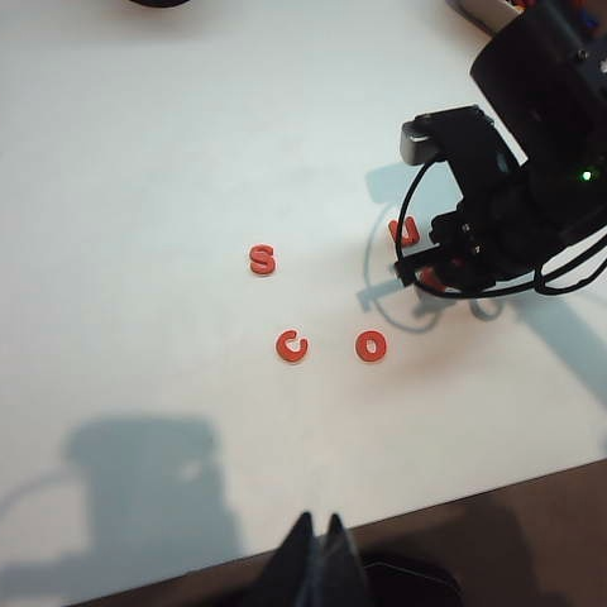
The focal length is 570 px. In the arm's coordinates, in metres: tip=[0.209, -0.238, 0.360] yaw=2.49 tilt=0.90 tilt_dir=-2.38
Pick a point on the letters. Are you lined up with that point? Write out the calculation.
Letters: pixel (291, 345)
Going straight down, the gripper lands at: (265, 533)
Error right in the picture ≈ 0.008 m
Error up in the picture ≈ 0.134 m
Picture right, in the arm's axes = (cos(yaw), sin(yaw)) = (cos(2.49), sin(2.49)) = (-0.795, 0.606)
Picture up, in the arm's axes = (-sin(yaw), cos(yaw)) = (-0.606, -0.795)
Move = error right × picture right + error up × picture up = 0.008 × (-0.795, 0.606) + 0.134 × (-0.606, -0.795) = (-0.088, -0.102) m
Goal = tip + move = (0.209, -0.238) + (-0.088, -0.102) = (0.121, -0.340) m
Length of the move = √((-0.088)² + (-0.102)²) = 0.135 m
Lined up (within 0.02 m)? 0.135 ≥ 0.02, so no
